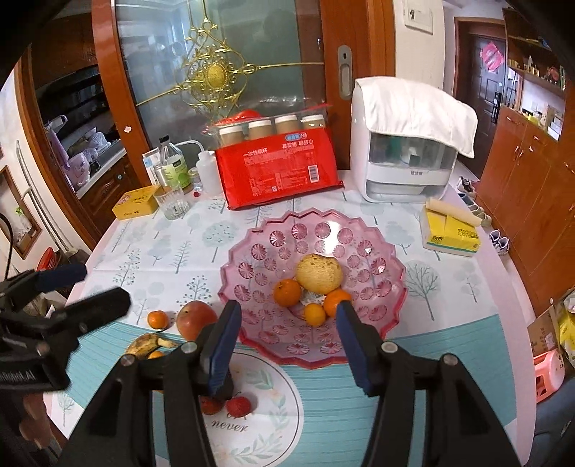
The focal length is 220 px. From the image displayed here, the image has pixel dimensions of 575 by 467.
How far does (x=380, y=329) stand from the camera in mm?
247

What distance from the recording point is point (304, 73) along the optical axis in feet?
1.524

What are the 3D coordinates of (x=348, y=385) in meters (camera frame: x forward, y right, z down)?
(0.256, 0.084, 0.195)

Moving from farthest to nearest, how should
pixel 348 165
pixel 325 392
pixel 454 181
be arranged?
1. pixel 454 181
2. pixel 348 165
3. pixel 325 392

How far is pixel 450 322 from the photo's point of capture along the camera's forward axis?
0.289 m

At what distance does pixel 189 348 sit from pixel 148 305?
0.386m

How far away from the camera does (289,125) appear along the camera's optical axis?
1.506 feet

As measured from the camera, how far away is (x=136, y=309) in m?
0.361

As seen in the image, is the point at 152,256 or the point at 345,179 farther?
the point at 345,179

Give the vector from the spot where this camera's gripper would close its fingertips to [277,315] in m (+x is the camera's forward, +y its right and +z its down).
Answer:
(0.200, -0.018, 0.069)

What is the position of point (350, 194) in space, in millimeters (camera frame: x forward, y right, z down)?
(538, 160, -134)

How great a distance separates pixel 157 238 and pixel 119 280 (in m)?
0.150

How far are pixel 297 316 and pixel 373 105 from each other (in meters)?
0.396

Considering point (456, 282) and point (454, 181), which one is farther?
point (454, 181)

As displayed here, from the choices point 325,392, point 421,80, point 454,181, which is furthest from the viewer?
point 454,181

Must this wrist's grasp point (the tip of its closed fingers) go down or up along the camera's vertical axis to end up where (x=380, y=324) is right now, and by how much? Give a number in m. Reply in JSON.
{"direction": "down", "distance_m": 0.064}

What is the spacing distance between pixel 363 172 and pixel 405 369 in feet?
1.520

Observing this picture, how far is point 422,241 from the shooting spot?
1.347 ft

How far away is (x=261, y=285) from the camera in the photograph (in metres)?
0.357

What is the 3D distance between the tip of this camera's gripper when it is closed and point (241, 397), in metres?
0.209

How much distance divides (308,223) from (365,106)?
0.251 meters

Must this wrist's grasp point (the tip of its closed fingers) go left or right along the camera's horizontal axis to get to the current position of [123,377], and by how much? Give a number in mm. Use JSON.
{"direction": "left", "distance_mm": 63}

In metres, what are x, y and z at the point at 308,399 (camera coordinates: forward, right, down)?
(0.250, 0.028, 0.210)

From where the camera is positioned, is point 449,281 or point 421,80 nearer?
point 449,281

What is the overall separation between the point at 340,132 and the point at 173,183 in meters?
0.516

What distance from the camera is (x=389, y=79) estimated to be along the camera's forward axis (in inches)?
12.54

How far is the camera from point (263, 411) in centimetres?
24.1
